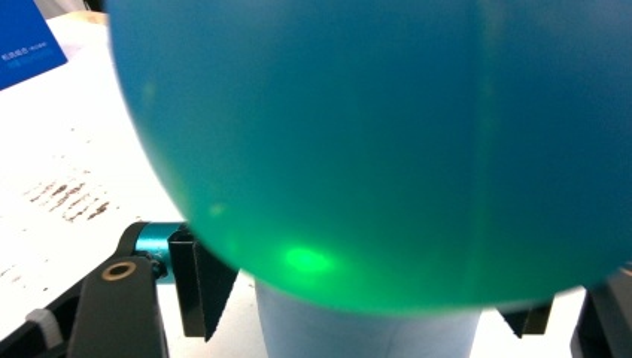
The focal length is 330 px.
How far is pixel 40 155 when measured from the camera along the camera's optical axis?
26.8 centimetres

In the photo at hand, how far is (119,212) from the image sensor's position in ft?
0.710

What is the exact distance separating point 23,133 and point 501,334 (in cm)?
39.9

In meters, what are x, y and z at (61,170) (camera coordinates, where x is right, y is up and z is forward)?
(-0.199, 0.006, 0.252)

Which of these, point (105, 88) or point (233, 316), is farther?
point (105, 88)

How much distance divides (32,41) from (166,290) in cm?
39.7

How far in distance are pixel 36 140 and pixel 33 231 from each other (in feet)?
0.398

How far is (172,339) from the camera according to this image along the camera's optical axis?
15.5 centimetres

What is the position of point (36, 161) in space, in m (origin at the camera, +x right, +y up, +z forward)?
(-0.227, 0.014, 0.262)

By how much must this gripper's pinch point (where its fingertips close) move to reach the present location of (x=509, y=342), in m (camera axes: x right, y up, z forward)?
(0.082, -0.070, 0.038)

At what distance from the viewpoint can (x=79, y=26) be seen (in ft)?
1.720

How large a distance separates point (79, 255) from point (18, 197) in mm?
88

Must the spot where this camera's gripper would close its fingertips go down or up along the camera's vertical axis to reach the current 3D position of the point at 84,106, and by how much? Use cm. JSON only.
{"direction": "up", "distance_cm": 7.9}

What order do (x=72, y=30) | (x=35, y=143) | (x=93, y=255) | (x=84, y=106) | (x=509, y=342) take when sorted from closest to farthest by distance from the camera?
1. (x=509, y=342)
2. (x=93, y=255)
3. (x=35, y=143)
4. (x=84, y=106)
5. (x=72, y=30)

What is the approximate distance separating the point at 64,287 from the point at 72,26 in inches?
20.96

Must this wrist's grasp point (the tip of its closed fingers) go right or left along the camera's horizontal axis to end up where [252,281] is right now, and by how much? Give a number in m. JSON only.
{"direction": "left", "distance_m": 0.043}

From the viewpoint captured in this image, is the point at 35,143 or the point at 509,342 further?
the point at 35,143

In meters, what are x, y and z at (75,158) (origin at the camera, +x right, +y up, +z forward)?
(-0.196, 0.016, 0.263)

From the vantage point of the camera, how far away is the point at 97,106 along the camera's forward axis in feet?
1.064

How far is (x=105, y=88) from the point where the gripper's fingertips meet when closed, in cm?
35.6

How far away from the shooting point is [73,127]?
29.8cm

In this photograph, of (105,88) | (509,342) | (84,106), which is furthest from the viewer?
(105,88)

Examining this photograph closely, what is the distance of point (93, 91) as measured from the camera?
0.351 m

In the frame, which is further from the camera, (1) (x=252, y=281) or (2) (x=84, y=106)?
(2) (x=84, y=106)

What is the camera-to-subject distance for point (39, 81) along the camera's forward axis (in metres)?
0.377

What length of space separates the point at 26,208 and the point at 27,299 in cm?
8.1

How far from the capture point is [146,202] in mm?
223
